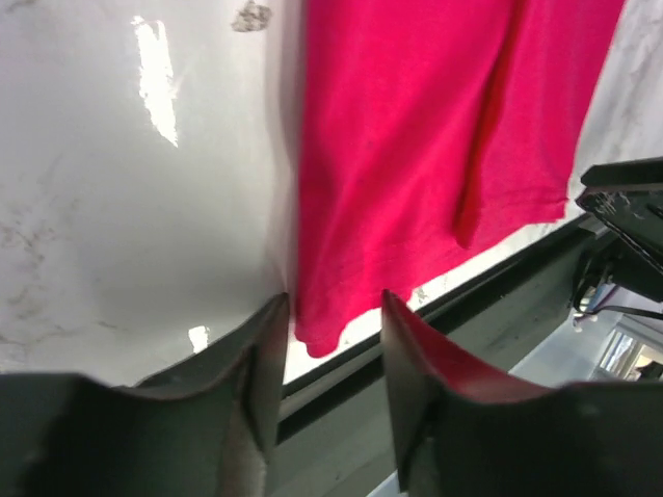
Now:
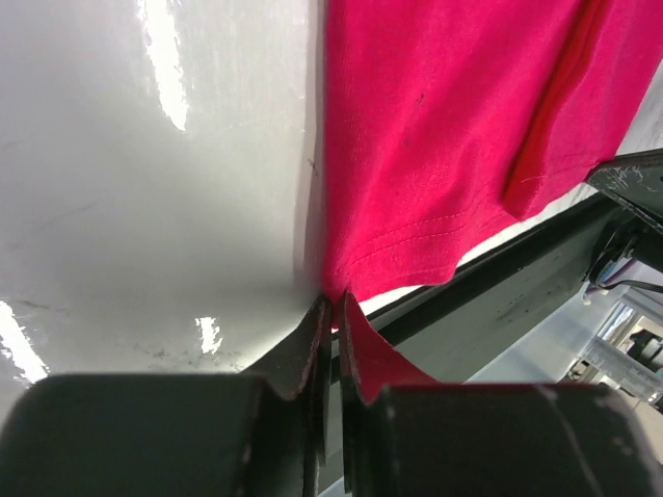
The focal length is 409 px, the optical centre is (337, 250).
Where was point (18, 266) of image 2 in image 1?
[96, 296]
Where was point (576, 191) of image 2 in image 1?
[541, 223]
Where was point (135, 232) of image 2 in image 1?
[177, 268]
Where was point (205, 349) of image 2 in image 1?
hidden
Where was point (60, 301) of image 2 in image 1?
[121, 324]
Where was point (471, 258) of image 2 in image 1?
[453, 287]
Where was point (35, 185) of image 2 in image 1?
[113, 235]
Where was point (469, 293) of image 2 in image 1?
[456, 321]
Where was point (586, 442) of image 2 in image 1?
on the gripper
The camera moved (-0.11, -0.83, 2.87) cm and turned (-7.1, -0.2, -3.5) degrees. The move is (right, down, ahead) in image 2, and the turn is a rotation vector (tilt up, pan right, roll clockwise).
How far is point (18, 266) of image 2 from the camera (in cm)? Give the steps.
Match in image 1: (96, 296)
Lens distortion: small
With the camera's turn undone = (96, 296) rotated by (7.1, 0.2, 3.5) degrees = (98, 230)
Parallax in x = 98 - 18 = 80 px
Pixels from centre = 98 - 337 = -239 px
Depth = (focal length * move right - pixels from centre * move ahead) / parallax = (409 * (-0.11) - (-239) * 2.87) / 80 = (-44.99 - (-685.93)) / 80 = 640.94 / 80 = 8.0 cm
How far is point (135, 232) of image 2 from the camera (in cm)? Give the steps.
Match in image 1: (177, 268)
Lens distortion: small
With the camera's turn undone = (177, 268) rotated by (7.1, 0.2, 3.5) degrees = (179, 207)
Parallax in x = 179 - 135 = 44 px
Pixels from centre = 179 - 337 = -158 px
Depth = (focal length * move right - pixels from centre * move ahead) / parallax = (409 * (-0.11) - (-158) * 2.87) / 44 = (-44.99 - (-453.46)) / 44 = 408.47 / 44 = 9.3 cm
